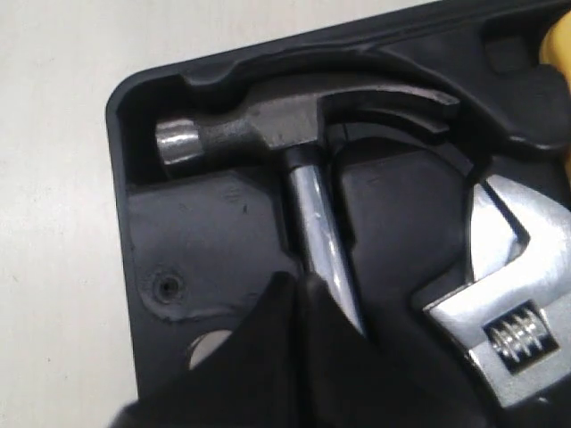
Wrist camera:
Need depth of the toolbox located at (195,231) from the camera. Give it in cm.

about 14.2cm

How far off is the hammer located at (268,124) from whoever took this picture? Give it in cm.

about 14.8cm

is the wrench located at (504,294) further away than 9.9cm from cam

yes

